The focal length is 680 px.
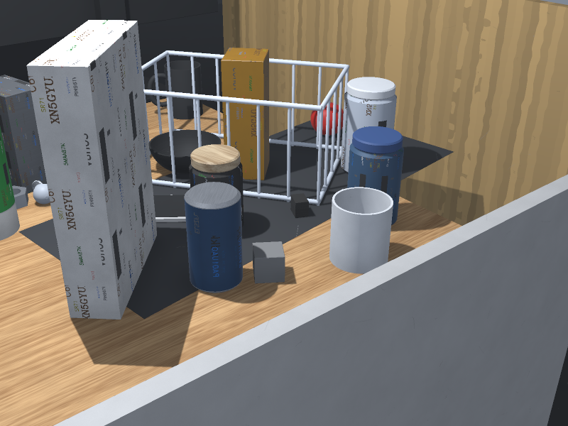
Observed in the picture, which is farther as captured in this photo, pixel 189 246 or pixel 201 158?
pixel 201 158

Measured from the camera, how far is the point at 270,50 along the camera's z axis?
1689 mm

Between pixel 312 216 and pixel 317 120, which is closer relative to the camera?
pixel 312 216

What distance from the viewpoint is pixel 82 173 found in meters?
0.69

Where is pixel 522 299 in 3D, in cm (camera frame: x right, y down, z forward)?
(26.7, 9.7, 75.8)

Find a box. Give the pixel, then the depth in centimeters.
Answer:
(96, 162), 68.2 centimeters

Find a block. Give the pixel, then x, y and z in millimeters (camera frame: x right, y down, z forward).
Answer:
(268, 262), at (-19, 60, 829)

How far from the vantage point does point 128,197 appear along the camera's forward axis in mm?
789

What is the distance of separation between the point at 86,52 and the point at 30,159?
16.51 inches

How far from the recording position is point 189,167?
916 millimetres

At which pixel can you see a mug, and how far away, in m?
[360,231], 0.836 m

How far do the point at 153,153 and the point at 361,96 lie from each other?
0.35 meters

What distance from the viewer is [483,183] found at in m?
1.30

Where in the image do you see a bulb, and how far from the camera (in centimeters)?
[40, 192], 100.7 centimeters

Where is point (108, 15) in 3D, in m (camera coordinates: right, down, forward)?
(-0.355, -0.399, 1.366)

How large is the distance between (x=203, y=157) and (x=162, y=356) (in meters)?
0.29

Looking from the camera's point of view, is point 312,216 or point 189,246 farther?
point 312,216

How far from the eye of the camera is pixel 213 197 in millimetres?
781

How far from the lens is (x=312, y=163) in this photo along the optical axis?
3.827 feet

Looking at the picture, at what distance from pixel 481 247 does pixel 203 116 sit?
32.68 inches

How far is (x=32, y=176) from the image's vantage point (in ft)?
3.45
